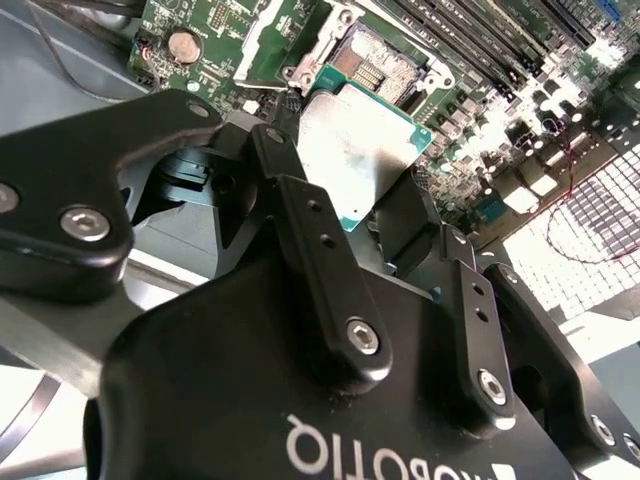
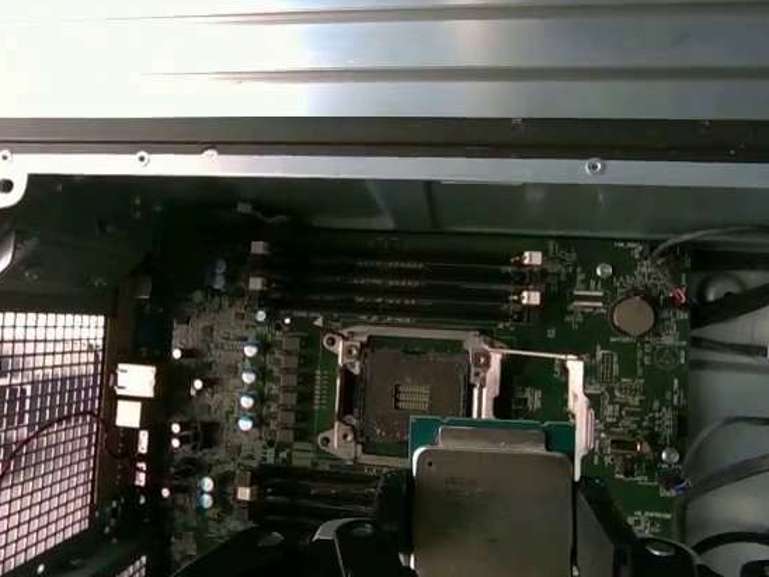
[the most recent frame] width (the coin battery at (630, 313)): 0.020m
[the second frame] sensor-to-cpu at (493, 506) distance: 0.148m
